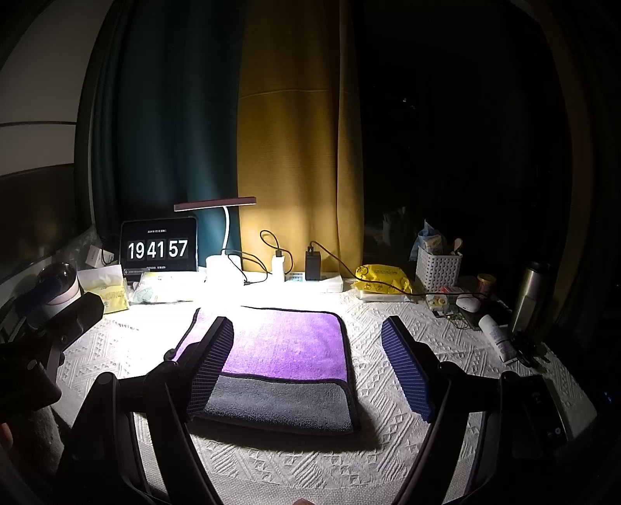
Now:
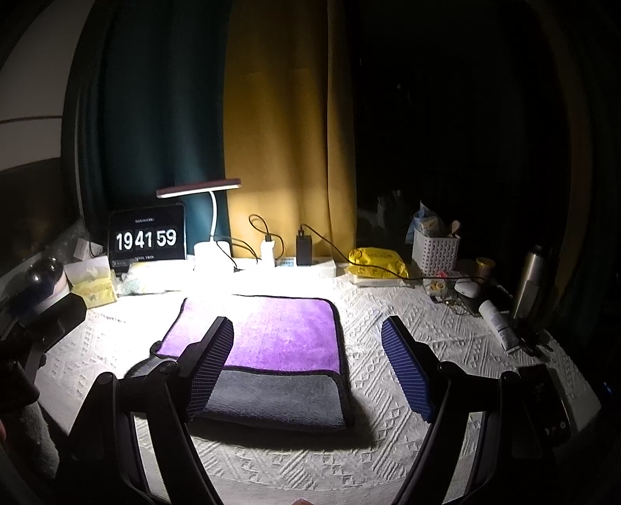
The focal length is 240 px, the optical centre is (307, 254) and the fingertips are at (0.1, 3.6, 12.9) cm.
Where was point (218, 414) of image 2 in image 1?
[234, 419]
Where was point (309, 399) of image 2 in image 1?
[319, 405]
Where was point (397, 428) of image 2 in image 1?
[400, 432]
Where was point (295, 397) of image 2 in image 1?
[306, 403]
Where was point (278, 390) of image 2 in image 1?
[290, 397]
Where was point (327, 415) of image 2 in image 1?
[336, 420]
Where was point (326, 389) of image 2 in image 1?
[335, 396]
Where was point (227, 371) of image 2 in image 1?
[241, 379]
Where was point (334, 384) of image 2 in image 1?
[342, 392]
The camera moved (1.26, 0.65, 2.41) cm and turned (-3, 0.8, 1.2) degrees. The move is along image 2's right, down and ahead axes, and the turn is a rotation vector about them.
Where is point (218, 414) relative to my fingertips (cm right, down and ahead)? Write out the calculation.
In image 1: (234, 419)
Lens distortion: too large to triangulate
Depth: about 20.8 cm
Right of the camera: about -9.9 cm
Down from the camera: about 17.8 cm
From the fingertips = (right, down, depth) - fingertips = (-9.9, 17.8, 20.8) - (0.1, 3.6, 12.9) = (-10.0, 14.2, 7.9) cm
If I closed now, would that point be between the fingertips? no
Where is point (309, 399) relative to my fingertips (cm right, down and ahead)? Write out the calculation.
In image 1: (319, 405)
Lens distortion: too large to triangulate
Depth: about 24.5 cm
Right of the camera: about 0.2 cm
Down from the camera: about 17.0 cm
From the fingertips = (right, down, depth) - fingertips = (0.2, 17.0, 24.5) - (0.1, 3.6, 12.9) = (0.1, 13.4, 11.6) cm
If I closed now, would that point be between the fingertips? no
